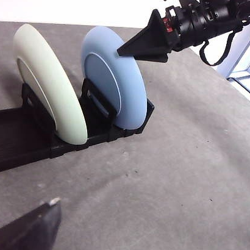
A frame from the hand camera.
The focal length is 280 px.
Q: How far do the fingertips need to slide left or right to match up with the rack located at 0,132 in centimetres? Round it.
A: Left 27 cm
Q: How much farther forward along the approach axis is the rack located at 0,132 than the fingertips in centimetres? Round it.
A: 33 cm
